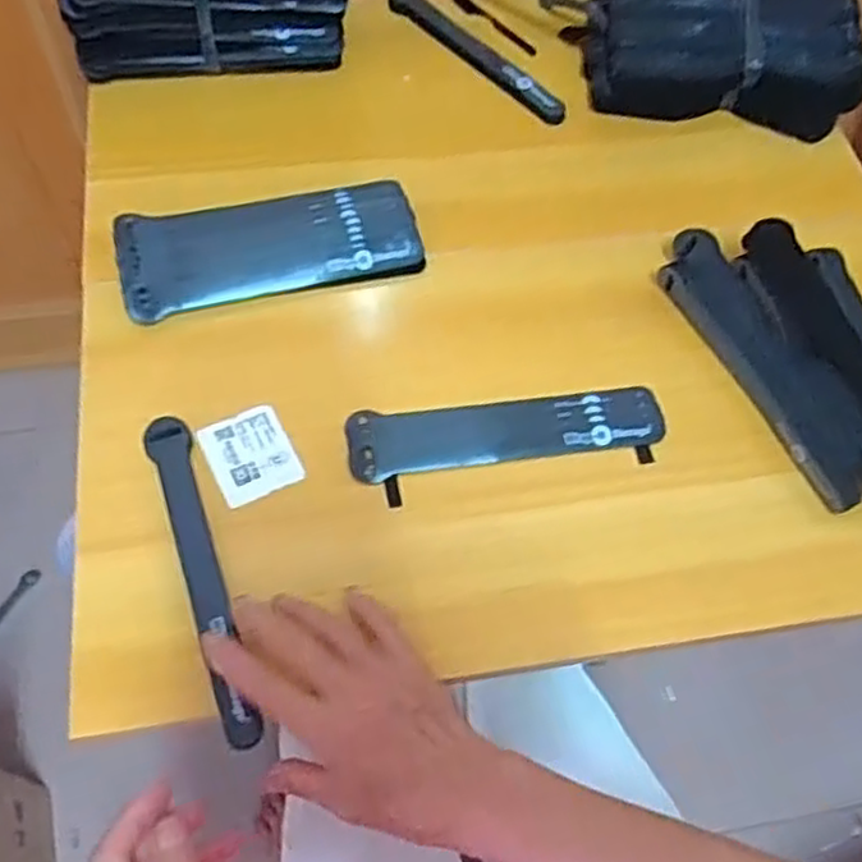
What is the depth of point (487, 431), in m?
0.54
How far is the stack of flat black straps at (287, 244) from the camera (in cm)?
58.6
